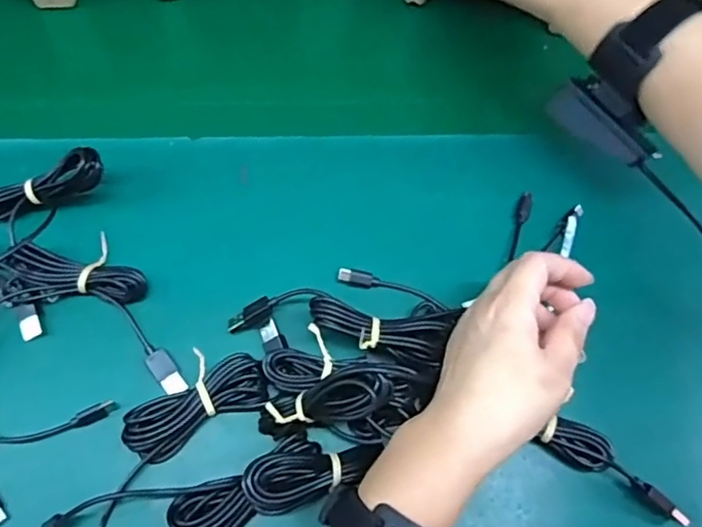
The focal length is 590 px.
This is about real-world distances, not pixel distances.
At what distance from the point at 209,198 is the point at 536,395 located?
25.1 centimetres

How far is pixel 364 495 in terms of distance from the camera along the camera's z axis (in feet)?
0.979

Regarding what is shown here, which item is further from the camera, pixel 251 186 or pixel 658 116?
pixel 251 186

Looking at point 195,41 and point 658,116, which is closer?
point 658,116

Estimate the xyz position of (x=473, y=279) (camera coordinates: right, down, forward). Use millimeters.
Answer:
(84, 10, 425)

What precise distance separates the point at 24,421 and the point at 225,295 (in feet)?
0.478

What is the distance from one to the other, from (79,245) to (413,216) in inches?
9.31

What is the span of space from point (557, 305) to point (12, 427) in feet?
1.115

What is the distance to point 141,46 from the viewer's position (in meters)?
0.510

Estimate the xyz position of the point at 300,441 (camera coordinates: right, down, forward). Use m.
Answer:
(-0.031, 0.102, 0.347)

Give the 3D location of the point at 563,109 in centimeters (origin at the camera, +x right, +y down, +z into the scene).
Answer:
(13.6, -10.1, 39.3)

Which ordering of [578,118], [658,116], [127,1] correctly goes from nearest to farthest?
[658,116] → [578,118] → [127,1]

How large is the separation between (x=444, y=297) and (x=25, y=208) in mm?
294

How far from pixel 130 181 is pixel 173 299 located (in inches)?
3.67

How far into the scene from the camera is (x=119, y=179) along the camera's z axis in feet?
1.348

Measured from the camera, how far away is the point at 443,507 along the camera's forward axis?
0.932 feet

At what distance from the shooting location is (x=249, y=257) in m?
0.417

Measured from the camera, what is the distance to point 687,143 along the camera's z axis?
33.4cm

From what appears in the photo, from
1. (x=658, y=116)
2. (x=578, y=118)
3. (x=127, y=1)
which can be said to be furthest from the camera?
(x=127, y=1)

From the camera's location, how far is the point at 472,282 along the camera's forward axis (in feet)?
1.390

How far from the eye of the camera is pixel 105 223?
39.8cm

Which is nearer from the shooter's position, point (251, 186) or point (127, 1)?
point (251, 186)

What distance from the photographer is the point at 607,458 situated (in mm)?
359
